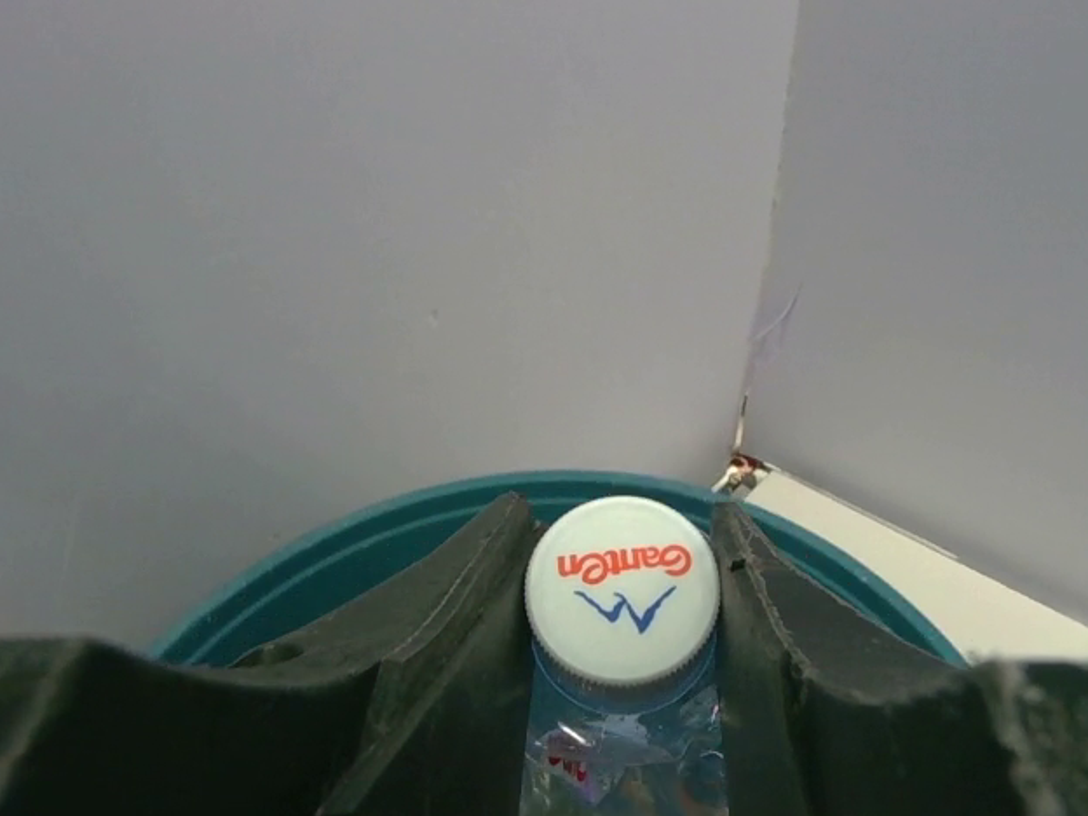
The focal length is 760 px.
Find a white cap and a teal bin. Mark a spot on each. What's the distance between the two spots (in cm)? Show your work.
White cap: pixel (623, 574), depth ≈ 11.6 cm
Teal bin: pixel (351, 553), depth ≈ 24.1 cm
Difference in the image plane ≈ 9.3 cm
Depth difference = 24.1 - 11.6 = 12.5 cm
Total distance = √(difference in the image plane² + depth difference²) = √(9.3² + 12.5²) = 15.6 cm
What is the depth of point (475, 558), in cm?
10.7
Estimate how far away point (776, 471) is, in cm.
69.2
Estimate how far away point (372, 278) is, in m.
0.298
